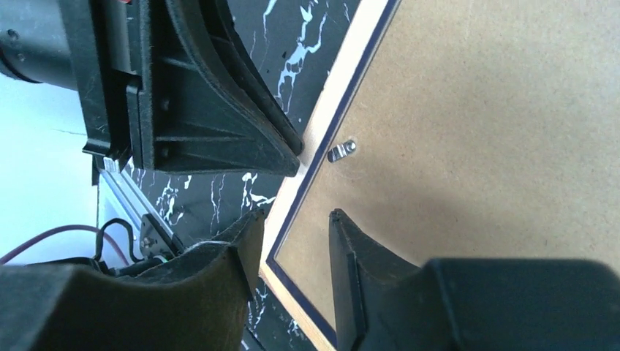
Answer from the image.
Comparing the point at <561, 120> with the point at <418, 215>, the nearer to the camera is the point at <561, 120>.
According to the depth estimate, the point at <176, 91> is 147 millimetres from the camera.
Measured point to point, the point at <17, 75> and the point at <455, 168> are 202 millimetres apart.
